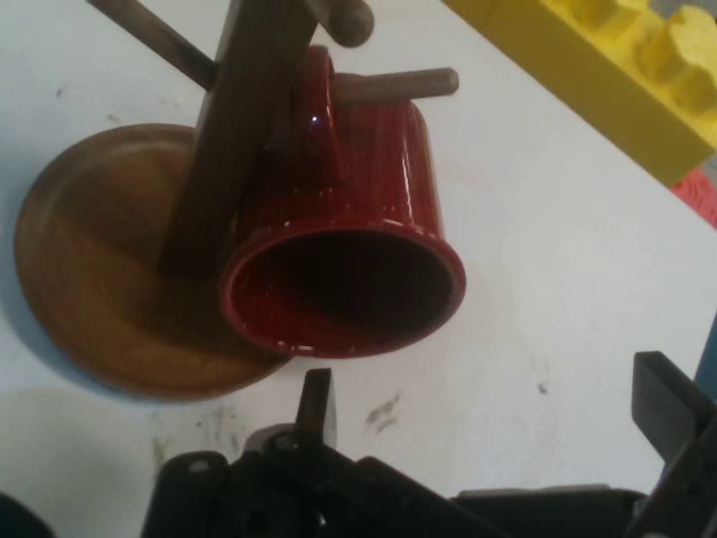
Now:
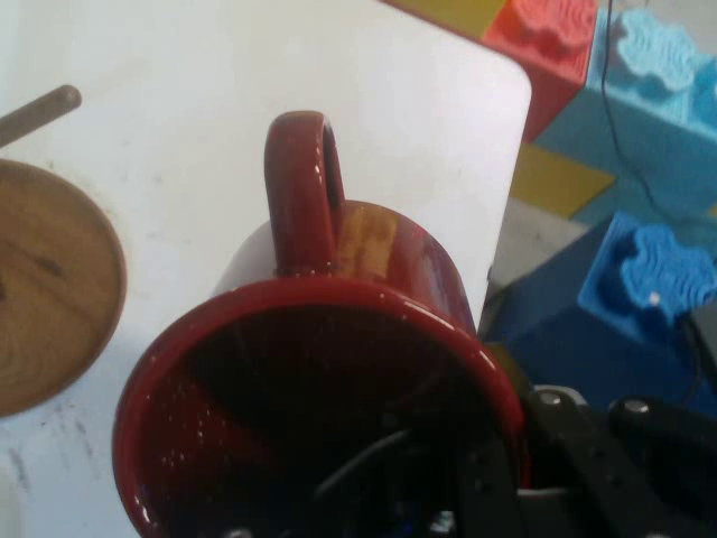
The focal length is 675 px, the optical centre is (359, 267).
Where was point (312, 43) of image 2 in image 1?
[534, 156]
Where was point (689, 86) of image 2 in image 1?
out of view
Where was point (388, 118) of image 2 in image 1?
[593, 247]
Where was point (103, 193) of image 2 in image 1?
hidden
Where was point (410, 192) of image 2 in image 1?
[605, 325]
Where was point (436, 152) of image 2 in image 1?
[635, 296]
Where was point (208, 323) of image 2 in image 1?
moved
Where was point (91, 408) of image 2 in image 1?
[248, 424]
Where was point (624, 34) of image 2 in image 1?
out of view
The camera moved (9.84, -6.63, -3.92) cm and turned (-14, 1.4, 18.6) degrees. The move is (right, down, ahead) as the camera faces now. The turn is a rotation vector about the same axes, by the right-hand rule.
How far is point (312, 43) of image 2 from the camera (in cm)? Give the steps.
Match in image 1: (534, 156)
Lens distortion: small
Without the rotation = (534, 156) rotated by (14, -1.4, -18.6) degrees = (455, -74)
Disparity in x = 455 - 312 = 143 px
Pixels from centre = 455 - 359 = 96 px
Depth = (focal length × move right - pixels from centre × move ahead) / disparity = (675 × 9.84 - 96 × (-3.92)) / 143 = (6642 - (-376.32)) / 143 = 7018.32 / 143 = 49.1 cm
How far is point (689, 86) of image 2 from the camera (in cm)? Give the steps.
Match in image 1: out of view, so can't triangulate
Estimated depth ≈ 88.8 cm
